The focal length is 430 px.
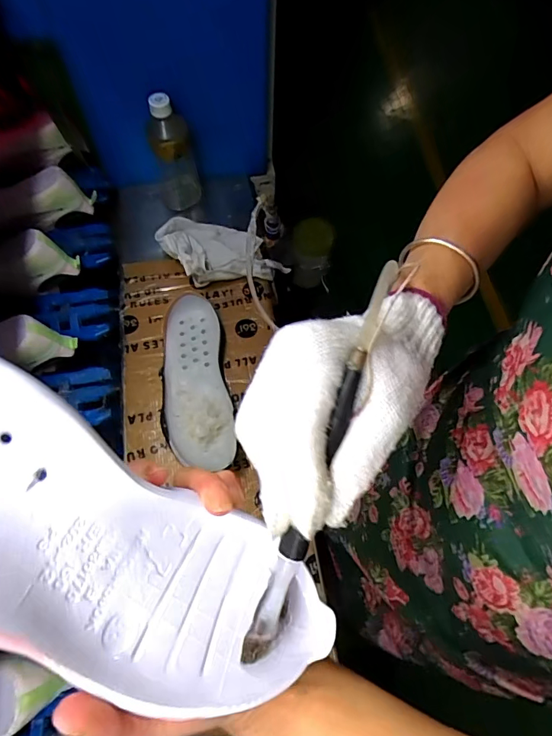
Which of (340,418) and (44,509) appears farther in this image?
(340,418)

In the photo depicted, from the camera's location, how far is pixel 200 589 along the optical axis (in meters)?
0.22

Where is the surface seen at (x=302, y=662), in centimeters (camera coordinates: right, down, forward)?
(1.4, 15.3, 22.4)

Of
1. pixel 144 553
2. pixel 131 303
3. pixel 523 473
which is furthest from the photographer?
pixel 131 303

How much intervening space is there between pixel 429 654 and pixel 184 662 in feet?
1.24

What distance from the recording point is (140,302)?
0.66 metres

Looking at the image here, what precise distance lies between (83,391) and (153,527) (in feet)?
1.58

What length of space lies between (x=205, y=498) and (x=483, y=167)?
30.2 cm

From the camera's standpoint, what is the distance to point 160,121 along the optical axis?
1.952ft

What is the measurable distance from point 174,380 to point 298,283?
0.36 metres

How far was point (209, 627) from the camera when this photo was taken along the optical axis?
0.21 meters

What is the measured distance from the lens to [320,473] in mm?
200

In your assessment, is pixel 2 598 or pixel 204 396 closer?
pixel 2 598

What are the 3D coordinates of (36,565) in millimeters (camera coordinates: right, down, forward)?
(-91, 75, 165)

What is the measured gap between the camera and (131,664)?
0.18 metres

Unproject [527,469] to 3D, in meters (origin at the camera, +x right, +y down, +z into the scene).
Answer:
(0.141, 0.057, 0.242)

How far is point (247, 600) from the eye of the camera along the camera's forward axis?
0.23m

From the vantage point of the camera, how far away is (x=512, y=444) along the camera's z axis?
25.7cm

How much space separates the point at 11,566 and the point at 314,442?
0.13m

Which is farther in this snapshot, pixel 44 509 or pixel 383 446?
pixel 383 446

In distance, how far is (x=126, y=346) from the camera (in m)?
0.63

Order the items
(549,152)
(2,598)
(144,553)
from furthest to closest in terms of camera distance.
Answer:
(549,152) → (144,553) → (2,598)

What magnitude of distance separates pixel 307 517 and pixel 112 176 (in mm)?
741
